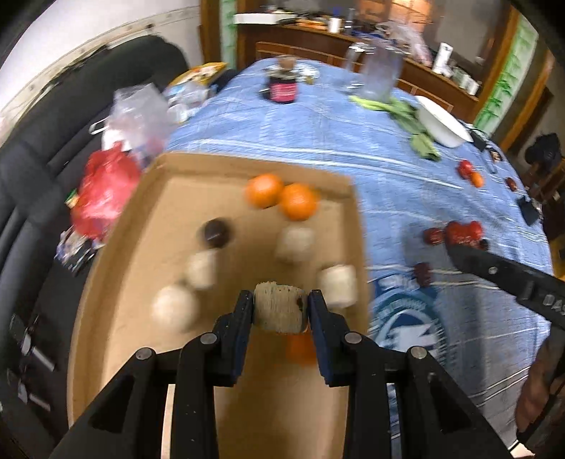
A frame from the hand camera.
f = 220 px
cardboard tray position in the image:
column 121, row 255
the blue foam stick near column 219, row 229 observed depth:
not visible
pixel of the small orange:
column 300, row 347
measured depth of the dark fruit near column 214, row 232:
17.1 centimeters
